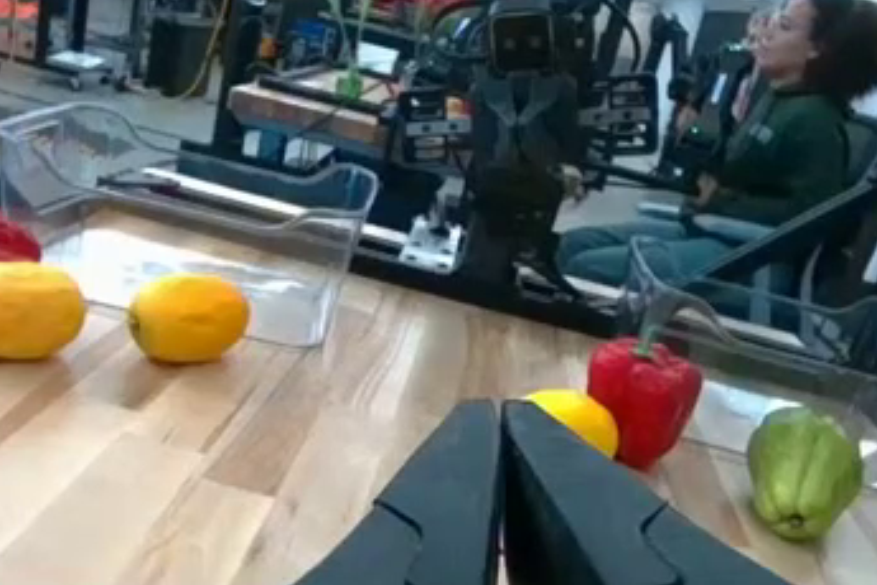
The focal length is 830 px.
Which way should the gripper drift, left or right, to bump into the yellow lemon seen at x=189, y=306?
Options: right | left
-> left
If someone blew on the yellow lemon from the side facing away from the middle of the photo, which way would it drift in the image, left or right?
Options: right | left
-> right
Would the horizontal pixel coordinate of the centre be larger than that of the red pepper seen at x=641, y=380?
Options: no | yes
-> no
